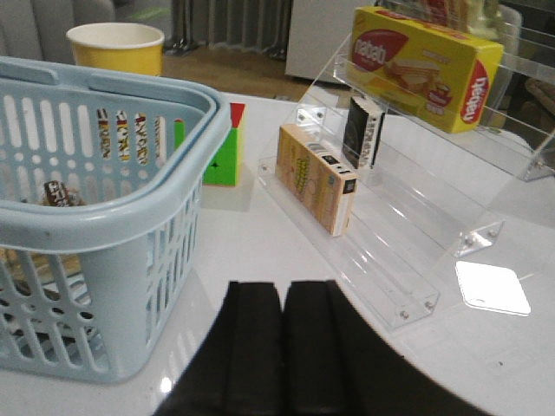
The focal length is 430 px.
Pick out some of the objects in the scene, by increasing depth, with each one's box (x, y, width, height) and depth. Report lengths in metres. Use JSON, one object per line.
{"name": "brown snack package", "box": [42, 180, 43, 27], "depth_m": 0.431}
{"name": "yellow food box", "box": [347, 7, 156, 126], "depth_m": 0.438}
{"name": "light blue plastic basket", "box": [0, 57, 230, 325], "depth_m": 0.439}
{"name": "tan cardboard box", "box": [276, 125, 81, 112], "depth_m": 0.506}
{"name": "yellow paper bucket", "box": [67, 23, 98, 53], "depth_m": 0.588}
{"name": "green and red box", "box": [203, 103, 42, 83], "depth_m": 0.590}

